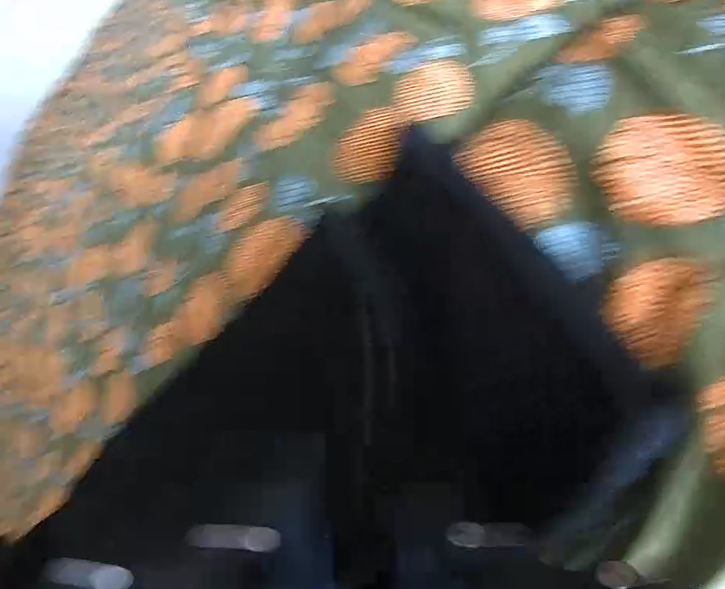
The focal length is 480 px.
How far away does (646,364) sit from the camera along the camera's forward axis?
98mm

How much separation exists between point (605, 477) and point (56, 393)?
410mm

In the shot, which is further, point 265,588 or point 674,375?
point 674,375

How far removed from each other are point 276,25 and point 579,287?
0.876 ft

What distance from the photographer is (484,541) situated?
2.83 inches

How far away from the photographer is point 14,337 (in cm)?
55.2

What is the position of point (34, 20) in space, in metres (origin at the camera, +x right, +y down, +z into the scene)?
(-1.513, -1.303, 1.586)

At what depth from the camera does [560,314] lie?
0.366 feet

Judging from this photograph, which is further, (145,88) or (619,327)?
(145,88)

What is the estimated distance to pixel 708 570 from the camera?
73 millimetres

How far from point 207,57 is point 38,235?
0.459m

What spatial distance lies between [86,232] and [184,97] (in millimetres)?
170

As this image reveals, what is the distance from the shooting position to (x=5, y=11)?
147.6 cm

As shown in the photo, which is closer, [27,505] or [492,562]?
[492,562]

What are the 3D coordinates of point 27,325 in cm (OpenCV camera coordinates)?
(-42.2, 3.4, 50.2)

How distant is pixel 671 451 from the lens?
3.43 inches

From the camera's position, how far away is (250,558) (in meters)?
0.066
